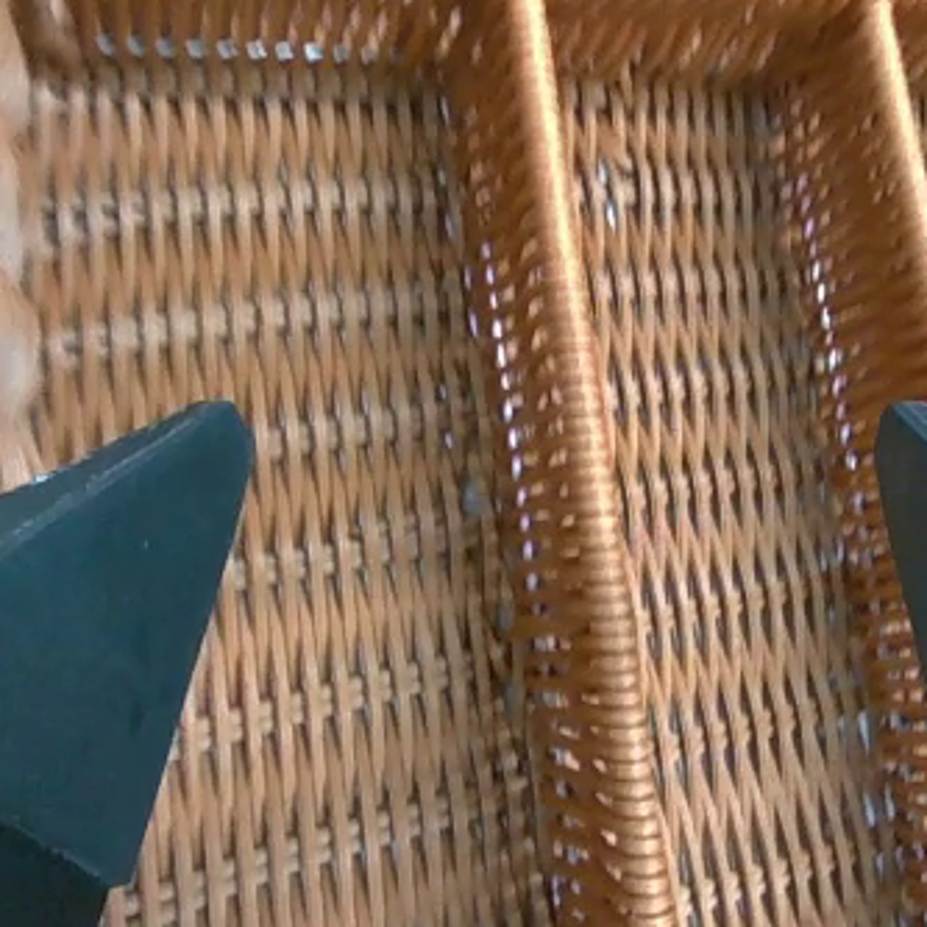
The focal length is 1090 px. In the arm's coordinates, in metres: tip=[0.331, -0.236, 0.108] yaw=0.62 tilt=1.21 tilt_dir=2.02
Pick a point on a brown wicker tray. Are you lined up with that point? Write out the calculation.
Brown wicker tray: pixel (541, 90)
Where the gripper would land if it went straight down: (408, 499)
Offset right in the picture ~ 0.009 m
Offset up in the picture ~ 0.070 m
Picture right, in the arm's axes = (cos(yaw), sin(yaw)) = (cos(0.62), sin(0.62)) = (0.814, 0.581)
Picture up, in the arm's axes = (-sin(yaw), cos(yaw)) = (-0.581, 0.814)
Move = offset right * picture right + offset up * picture up = 0.009 * (0.814, 0.581) + 0.070 * (-0.581, 0.814) = (-0.033, 0.062) m
Goal = tip + move = (0.331, -0.236) + (-0.033, 0.062) = (0.298, -0.174) m
Distance to move = sqrt((-0.033)**2 + 0.062**2) = 0.070 m
Lined up (within 0.02 m)? 0.070 >= 0.02, so no
